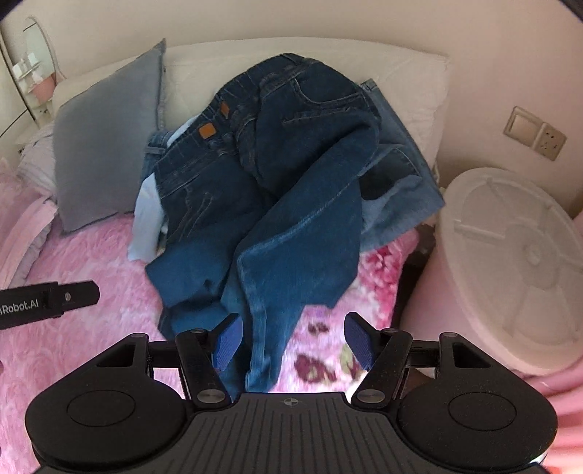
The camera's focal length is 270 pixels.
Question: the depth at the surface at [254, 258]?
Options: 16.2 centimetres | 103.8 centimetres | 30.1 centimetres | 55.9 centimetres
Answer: 30.1 centimetres

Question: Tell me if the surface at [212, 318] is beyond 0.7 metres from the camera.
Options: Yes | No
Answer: No

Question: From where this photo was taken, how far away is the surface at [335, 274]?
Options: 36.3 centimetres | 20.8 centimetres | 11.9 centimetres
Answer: 36.3 centimetres

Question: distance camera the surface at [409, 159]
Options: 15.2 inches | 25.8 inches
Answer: 15.2 inches

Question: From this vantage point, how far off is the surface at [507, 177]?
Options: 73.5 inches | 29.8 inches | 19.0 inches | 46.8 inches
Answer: 19.0 inches

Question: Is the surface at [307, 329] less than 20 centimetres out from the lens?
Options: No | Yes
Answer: No

